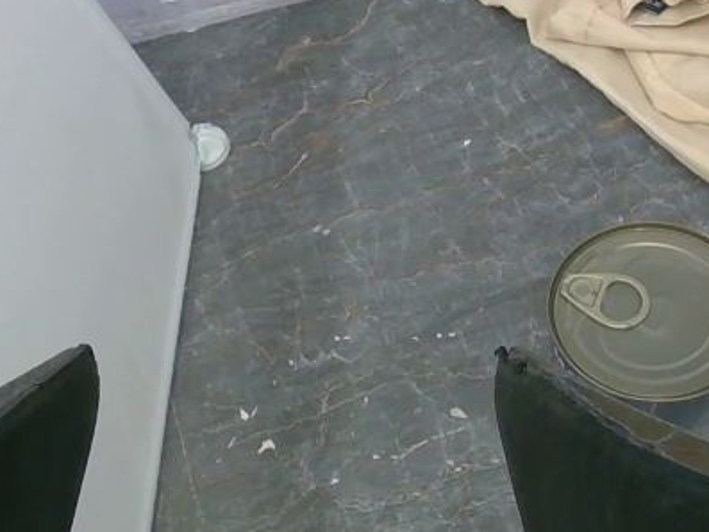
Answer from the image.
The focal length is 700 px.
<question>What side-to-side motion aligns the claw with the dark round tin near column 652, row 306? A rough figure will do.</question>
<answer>5 inches to the right</answer>
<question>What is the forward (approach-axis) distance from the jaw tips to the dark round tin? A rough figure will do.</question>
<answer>Approx. 3 inches</answer>
